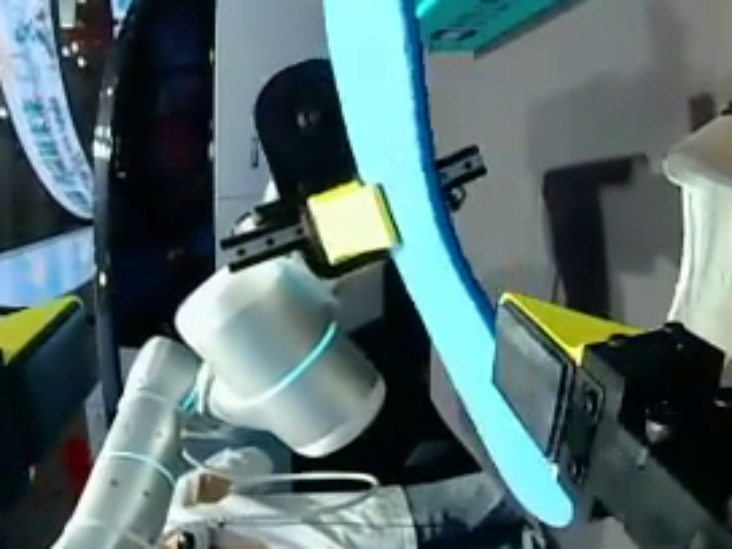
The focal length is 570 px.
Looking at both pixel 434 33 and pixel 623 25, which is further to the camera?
pixel 434 33

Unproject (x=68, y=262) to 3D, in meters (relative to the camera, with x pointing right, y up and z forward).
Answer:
(-4.114, -0.021, 7.289)

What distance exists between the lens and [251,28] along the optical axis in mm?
2473

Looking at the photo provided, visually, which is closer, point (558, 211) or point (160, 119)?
point (558, 211)

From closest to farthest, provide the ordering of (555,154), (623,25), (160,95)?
1. (623,25)
2. (555,154)
3. (160,95)

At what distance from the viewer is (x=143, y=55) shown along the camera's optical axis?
2469 mm

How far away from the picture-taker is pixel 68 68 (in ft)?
19.91

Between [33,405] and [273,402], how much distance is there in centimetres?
35.6

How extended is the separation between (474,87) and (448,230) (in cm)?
68.5

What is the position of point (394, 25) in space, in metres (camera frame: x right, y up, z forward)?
(0.008, 0.063, 0.136)

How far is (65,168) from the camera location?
21.022 feet

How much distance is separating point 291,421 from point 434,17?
1.375 feet

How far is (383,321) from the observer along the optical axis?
281.2cm

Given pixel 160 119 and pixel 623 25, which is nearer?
pixel 623 25

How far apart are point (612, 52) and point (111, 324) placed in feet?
9.19

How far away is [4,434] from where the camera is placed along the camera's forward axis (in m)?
0.08

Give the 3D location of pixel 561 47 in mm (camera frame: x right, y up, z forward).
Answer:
(206, 219, 528)

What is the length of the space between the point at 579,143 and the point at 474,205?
1.019 feet

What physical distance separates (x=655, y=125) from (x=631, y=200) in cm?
7.4

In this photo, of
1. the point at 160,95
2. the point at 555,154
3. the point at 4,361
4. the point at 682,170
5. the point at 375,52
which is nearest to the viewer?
the point at 4,361

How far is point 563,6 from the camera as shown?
1.659 ft

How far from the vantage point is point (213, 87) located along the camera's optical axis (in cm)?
254.9

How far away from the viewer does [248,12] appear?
2.46 m
